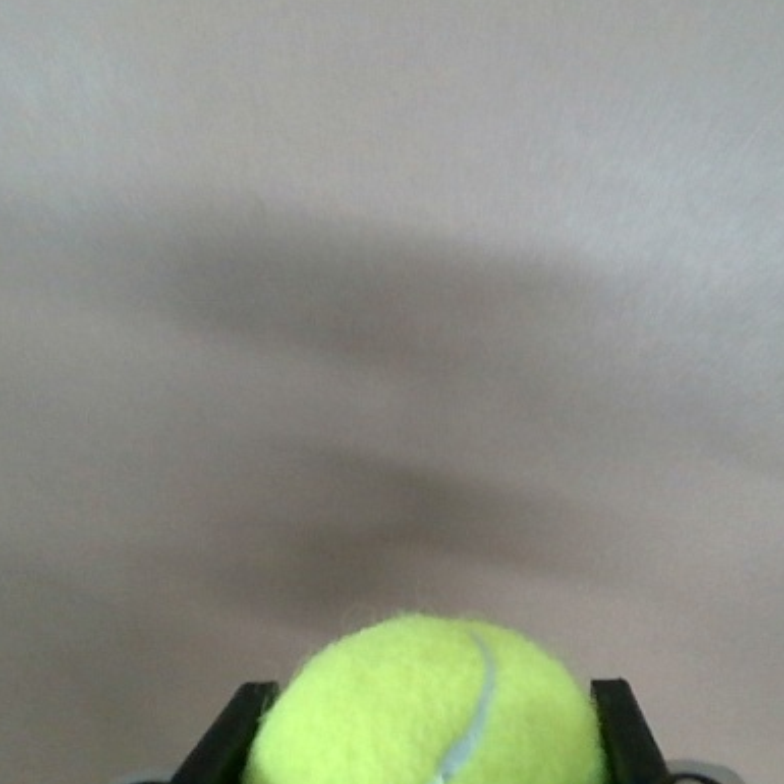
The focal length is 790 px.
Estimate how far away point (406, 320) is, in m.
0.268
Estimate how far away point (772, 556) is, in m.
0.275
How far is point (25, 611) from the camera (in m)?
0.304
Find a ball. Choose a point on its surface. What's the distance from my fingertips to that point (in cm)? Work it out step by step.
Where the fingertips would meet: at (435, 713), depth ≈ 16.4 cm
Ball: at (426, 774), depth ≈ 10.2 cm
Ahead = object depth - fingertip depth = 10.2 - 16.4 = -6.2 cm
Right of the fingertips ≈ 0.3 cm
Down from the fingertips ≈ -1.5 cm
Distance = sqrt(ahead^2 + right^2 + down^2) = sqrt((-6.2)^2 + 0.3^2 + (-1.5)^2) = 6.4 cm
